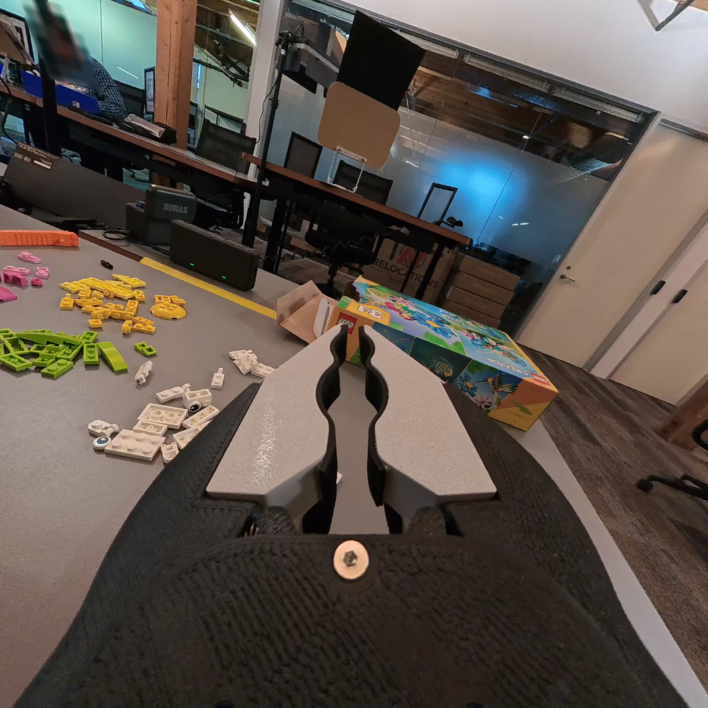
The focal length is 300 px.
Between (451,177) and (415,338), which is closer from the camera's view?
(415,338)

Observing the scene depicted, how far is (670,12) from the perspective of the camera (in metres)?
2.444

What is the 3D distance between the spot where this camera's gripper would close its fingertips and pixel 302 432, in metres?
0.083

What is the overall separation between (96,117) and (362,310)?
2557 millimetres

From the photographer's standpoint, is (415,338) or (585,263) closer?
(415,338)

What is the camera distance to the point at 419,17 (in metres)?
2.792

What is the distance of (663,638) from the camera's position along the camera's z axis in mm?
179

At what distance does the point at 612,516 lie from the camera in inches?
54.21

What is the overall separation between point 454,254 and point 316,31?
9.112ft

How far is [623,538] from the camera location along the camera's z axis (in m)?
1.268

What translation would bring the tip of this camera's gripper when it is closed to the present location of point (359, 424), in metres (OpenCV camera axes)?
(0.005, 0.075, 0.107)

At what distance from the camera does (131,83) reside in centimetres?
350.5

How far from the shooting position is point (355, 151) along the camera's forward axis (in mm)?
1405

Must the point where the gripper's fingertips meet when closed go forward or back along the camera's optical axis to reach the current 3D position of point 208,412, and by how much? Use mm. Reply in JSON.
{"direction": "forward", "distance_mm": 56}

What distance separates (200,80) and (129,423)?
5.222 m

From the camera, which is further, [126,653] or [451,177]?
[451,177]

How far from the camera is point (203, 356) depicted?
10.55 inches

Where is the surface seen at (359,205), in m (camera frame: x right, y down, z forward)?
(0.028, -0.771, 1.543)

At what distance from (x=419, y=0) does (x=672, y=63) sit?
7.463 ft

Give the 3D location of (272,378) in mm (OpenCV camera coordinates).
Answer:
(-27, 8, 99)

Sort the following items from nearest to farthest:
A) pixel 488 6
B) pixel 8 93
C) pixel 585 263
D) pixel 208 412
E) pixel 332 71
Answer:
pixel 208 412 < pixel 332 71 < pixel 8 93 < pixel 488 6 < pixel 585 263

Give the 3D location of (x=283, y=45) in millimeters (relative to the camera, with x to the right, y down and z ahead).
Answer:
(-300, -1310, 1260)

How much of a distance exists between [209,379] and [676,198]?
4521 mm

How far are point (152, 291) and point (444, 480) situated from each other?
1.268 ft

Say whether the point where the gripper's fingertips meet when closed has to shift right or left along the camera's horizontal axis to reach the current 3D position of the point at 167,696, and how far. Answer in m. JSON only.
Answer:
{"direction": "left", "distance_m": 0.023}

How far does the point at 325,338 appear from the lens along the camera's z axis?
12.1cm

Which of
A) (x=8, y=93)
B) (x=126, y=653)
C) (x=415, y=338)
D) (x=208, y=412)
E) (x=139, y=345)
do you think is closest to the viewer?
(x=126, y=653)
